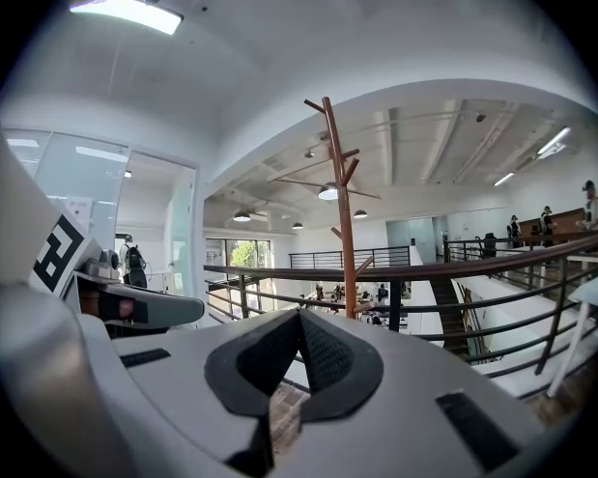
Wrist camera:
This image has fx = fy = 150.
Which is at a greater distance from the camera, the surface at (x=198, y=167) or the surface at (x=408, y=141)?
surface at (x=408, y=141)

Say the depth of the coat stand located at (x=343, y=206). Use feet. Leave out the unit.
1.4

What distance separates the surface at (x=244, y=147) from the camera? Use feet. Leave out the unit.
4.7

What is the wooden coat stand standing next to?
The railing

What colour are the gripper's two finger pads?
The gripper's two finger pads are black.

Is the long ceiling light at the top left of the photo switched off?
No, the long ceiling light at the top left is switched on.

